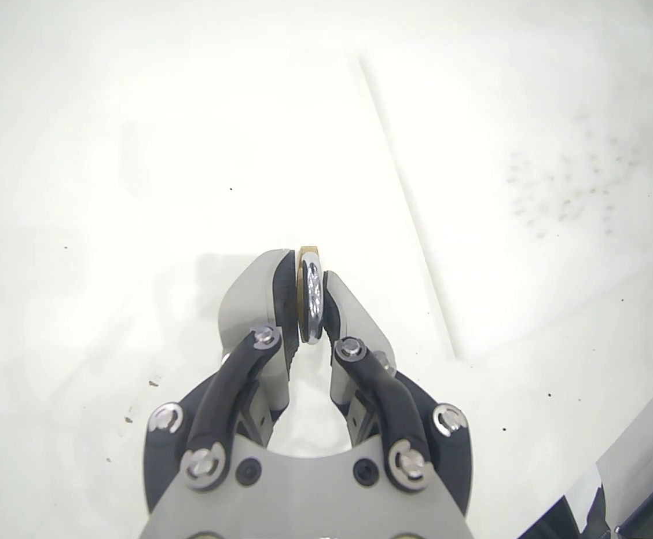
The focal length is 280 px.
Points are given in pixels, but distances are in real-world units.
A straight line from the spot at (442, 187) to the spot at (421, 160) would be 0.8 inches long.
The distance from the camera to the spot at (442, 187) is 6.9 inches.
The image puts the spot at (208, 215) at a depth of 5.8 inches.
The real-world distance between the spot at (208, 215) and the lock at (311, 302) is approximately 3.1 inches.
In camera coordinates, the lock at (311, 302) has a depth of 4.4 inches.
